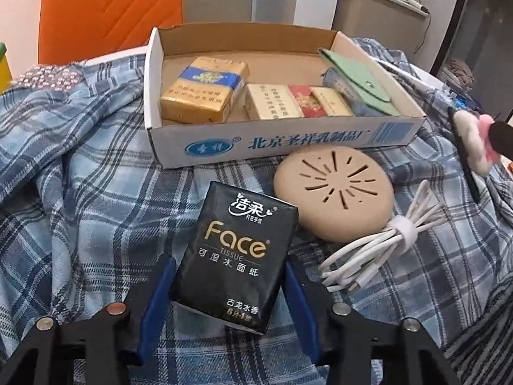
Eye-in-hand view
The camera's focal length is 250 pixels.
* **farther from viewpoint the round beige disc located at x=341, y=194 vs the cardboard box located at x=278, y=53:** cardboard box
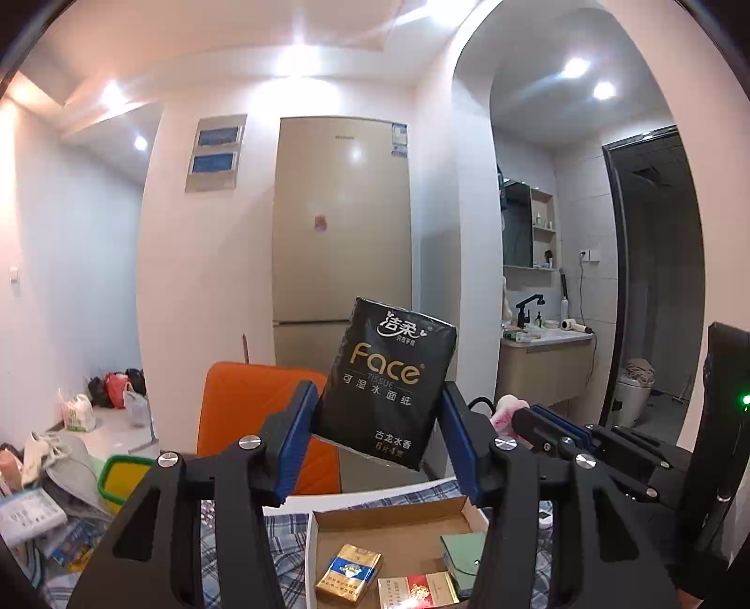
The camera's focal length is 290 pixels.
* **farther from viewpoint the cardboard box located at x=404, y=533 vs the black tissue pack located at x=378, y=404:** cardboard box
